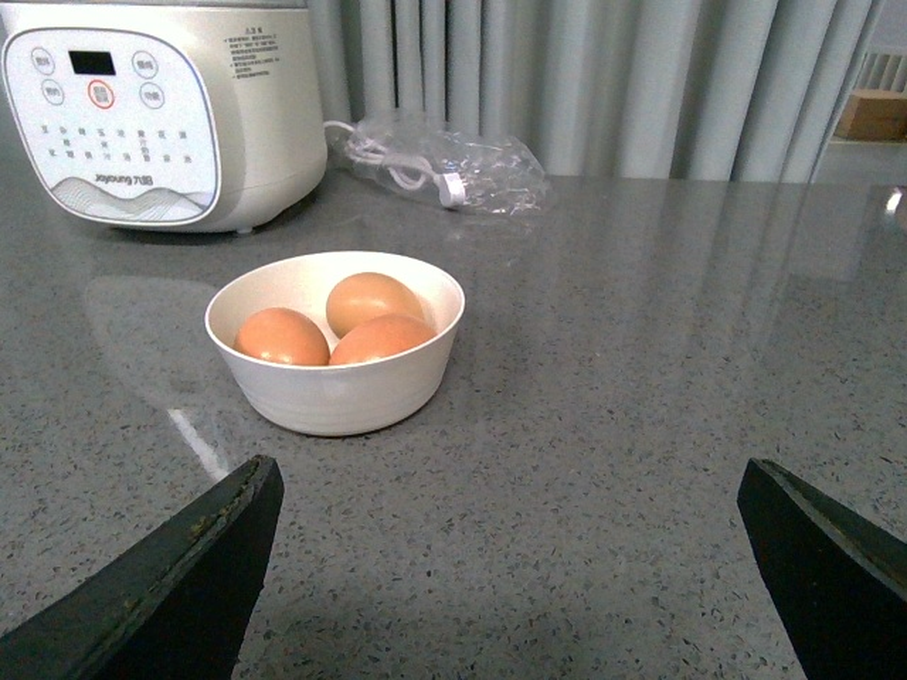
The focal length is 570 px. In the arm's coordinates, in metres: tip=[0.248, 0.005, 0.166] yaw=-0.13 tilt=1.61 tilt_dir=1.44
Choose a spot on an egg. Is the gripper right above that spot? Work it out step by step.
Egg: at (278, 333)
Where the gripper would land: below the image
Offset right in the image ≈ -0.087 m
Offset up in the image ≈ 0.145 m
Image right, in the arm's axes = (cos(yaw), sin(yaw)) = (cos(-0.13), sin(-0.13)) = (0.992, -0.130)
Image up, in the arm's axes = (-sin(yaw), cos(yaw)) = (0.130, 0.992)
Move = offset right · image right + offset up · image up = -0.087 · (0.992, -0.130) + 0.145 · (0.130, 0.992) = (-0.067, 0.155) m
New position = tip + move = (0.248, 0.005) + (-0.067, 0.155) = (0.181, 0.160) m
Length of the move = √((-0.067)² + 0.155²) = 0.169 m
Lined up (within 0.02 m)? 0.169 ≥ 0.02, so no
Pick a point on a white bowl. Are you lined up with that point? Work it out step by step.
White bowl: at (357, 397)
Where the gripper would land: below the image
Offset right in the image ≈ -0.048 m
Offset up in the image ≈ 0.116 m
Image right, in the arm's axes = (cos(yaw), sin(yaw)) = (cos(-0.13), sin(-0.13)) = (0.992, -0.130)
Image up, in the arm's axes = (-sin(yaw), cos(yaw)) = (0.130, 0.992)
Move = offset right · image right + offset up · image up = -0.048 · (0.992, -0.130) + 0.116 · (0.130, 0.992) = (-0.033, 0.121) m
New position = tip + move = (0.248, 0.005) + (-0.033, 0.121) = (0.215, 0.126) m
Length of the move = √((-0.033)² + 0.121²) = 0.125 m
Lined up (within 0.02 m)? 0.125 ≥ 0.02, so no
